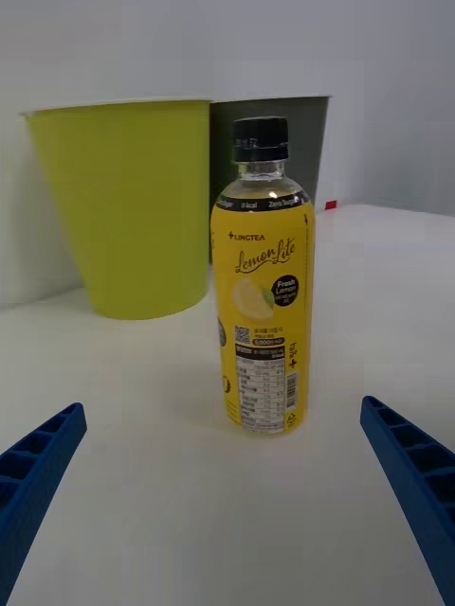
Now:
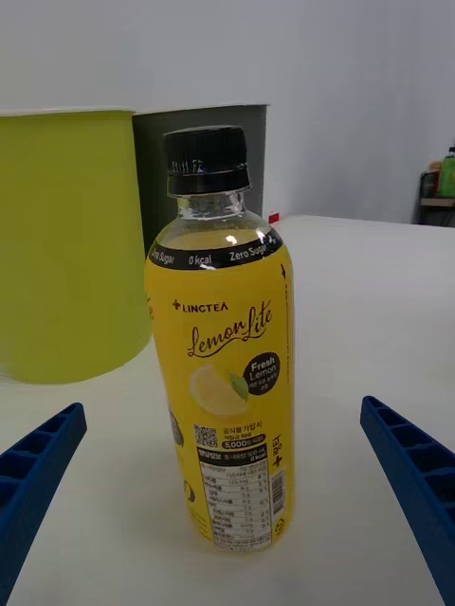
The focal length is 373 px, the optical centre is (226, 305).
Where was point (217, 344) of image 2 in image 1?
[255, 263]
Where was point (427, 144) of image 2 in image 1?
out of view
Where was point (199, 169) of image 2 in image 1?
[254, 145]
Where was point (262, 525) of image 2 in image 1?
[277, 413]
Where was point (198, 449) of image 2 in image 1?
[236, 345]
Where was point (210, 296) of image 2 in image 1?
[253, 230]
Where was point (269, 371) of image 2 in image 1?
[290, 289]
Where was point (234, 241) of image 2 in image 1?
[274, 195]
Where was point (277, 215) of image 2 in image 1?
[335, 202]
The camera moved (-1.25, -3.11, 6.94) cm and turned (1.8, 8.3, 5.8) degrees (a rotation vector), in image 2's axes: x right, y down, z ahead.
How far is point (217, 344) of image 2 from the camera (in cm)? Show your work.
In image 1: (255, 263)
Lens distortion: small
Corrected for the turn = (255, 263) rotated by (-1.8, -8.3, -5.8) degrees = (197, 275)
Disparity in y = 275 - 344 = -69 px
Pixels from centre = 275 - 305 = -30 px
Depth = (focal length * move down - pixels from centre * move ahead) / disparity = (373 * (-3.11) - (-30) * 6.94) / (-69) = (-1160.03 - (-208.2)) / (-69) = -951.83 / (-69) = 13.8 cm
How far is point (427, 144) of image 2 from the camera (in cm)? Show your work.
In image 1: out of view, so can't triangulate
Estimated depth ~ 148.3 cm
